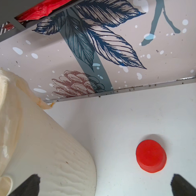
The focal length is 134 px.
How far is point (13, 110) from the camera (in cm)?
16.4
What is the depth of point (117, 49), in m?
0.422
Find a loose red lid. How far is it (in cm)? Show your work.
Pixel: (150, 156)
Opposite edges: (137, 162), (164, 150)
Size in the image = √((164 - 137)² + (162 - 150)²) = 30 px
Physical size ≈ 6.9 cm
Depth = focal length × physical size / size in the image = 134 × 6.9 / 30 = 30.8 cm
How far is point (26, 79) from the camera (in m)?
0.608
